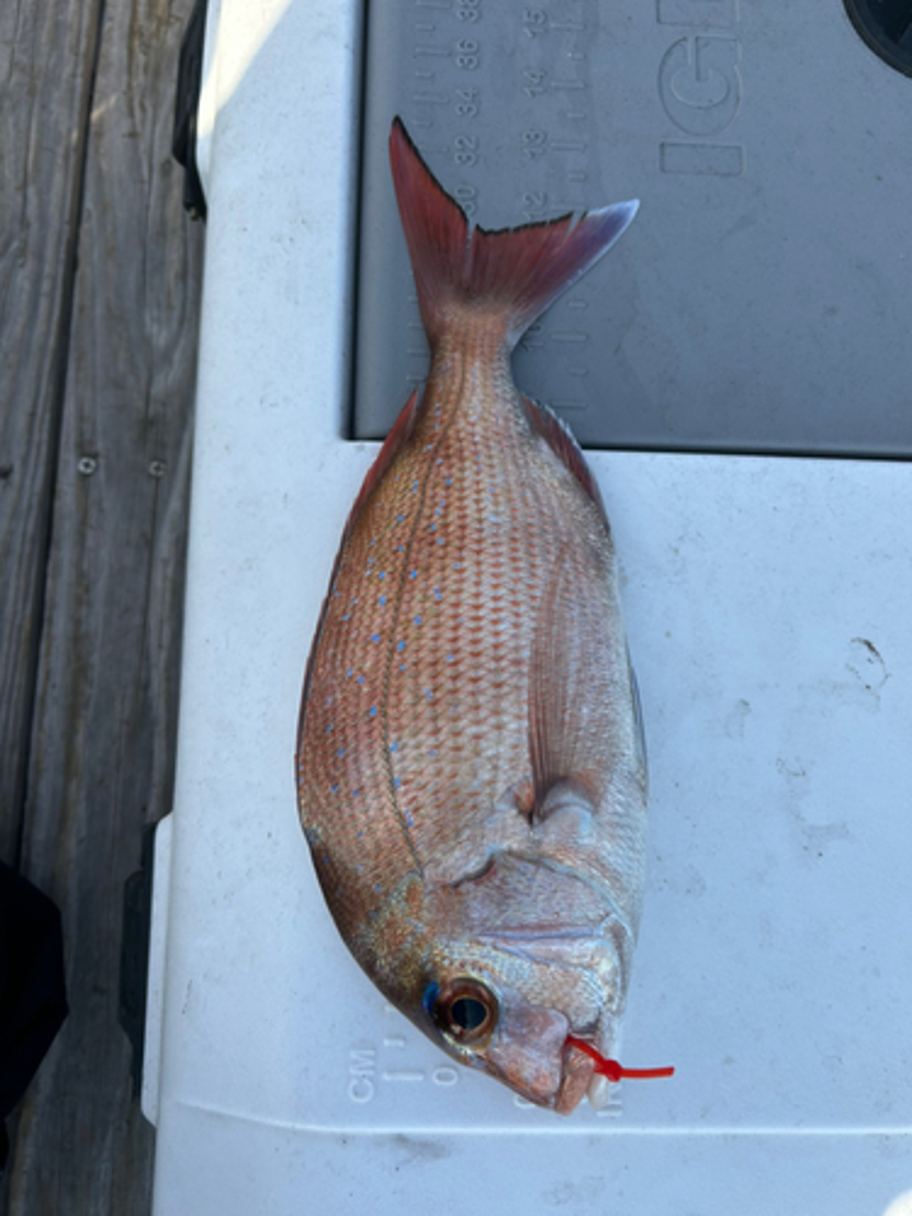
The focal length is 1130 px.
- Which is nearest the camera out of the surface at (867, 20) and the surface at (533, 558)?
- The surface at (533, 558) is nearer the lens.
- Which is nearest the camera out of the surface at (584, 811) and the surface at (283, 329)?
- The surface at (584, 811) is nearer the lens.
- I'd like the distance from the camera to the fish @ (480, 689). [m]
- About 0.373 metres.
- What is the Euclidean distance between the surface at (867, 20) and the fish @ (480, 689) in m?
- I'd say 0.321 metres.
